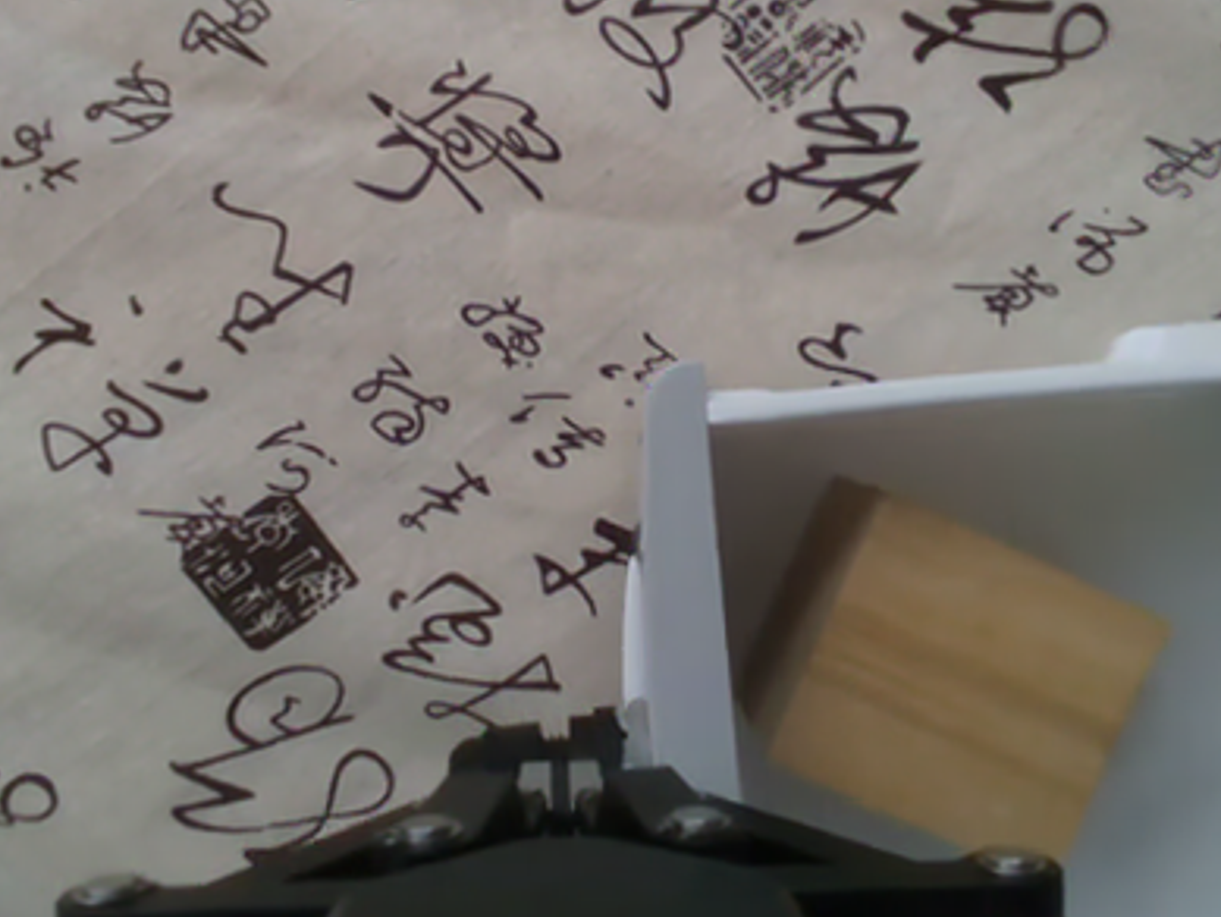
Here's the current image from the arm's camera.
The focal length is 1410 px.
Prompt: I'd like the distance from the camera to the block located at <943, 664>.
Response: 0.274 m

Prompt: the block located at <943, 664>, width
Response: 0.068 m

